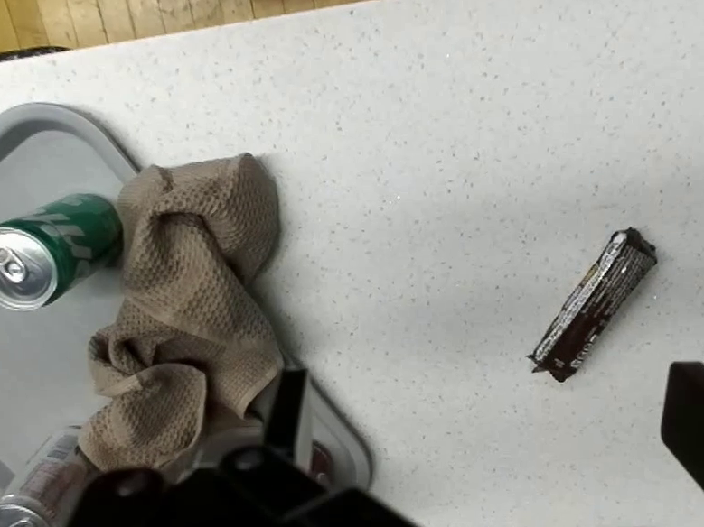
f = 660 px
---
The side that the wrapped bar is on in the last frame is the right.
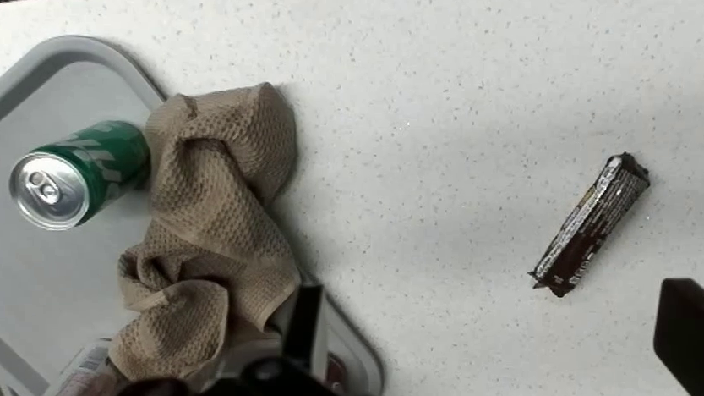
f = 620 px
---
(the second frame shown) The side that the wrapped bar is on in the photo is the right.
